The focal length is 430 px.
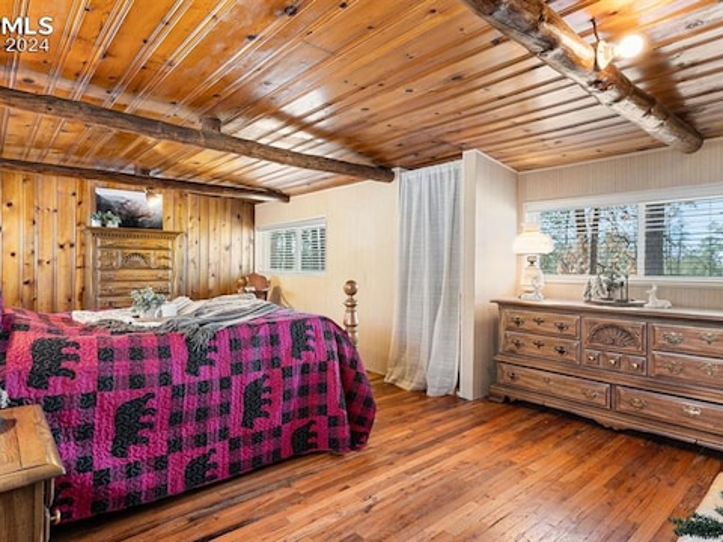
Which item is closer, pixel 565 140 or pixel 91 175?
pixel 565 140

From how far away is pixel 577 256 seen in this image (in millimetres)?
4065

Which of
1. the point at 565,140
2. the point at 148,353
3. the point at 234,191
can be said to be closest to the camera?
the point at 148,353

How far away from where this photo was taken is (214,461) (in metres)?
2.36

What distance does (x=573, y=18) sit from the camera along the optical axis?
195 cm

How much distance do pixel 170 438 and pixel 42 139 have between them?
3.21 meters

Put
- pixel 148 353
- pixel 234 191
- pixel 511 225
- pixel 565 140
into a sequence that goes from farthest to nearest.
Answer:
pixel 234 191 > pixel 511 225 > pixel 565 140 > pixel 148 353

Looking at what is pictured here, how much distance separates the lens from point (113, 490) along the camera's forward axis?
6.69 ft

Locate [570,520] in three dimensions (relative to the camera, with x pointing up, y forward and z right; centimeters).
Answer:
(-121, 213, 101)

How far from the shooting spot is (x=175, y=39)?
2132 millimetres

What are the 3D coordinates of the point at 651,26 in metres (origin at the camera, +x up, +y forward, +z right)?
(1.09, 1.97, 1.29)

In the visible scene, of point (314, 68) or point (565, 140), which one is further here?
point (565, 140)

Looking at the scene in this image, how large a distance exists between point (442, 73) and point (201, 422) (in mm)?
2368

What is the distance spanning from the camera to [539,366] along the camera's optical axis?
3.70 metres

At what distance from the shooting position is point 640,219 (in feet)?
12.1

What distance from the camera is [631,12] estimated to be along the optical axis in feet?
6.18

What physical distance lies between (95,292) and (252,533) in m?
4.53

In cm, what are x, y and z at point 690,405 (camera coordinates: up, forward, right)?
(-90, 297, 220)

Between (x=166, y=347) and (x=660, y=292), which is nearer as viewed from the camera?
(x=166, y=347)

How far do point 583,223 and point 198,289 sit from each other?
16.7 ft

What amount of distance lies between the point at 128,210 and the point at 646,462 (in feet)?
19.8

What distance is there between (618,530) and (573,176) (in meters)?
2.95

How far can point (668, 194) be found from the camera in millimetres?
3504
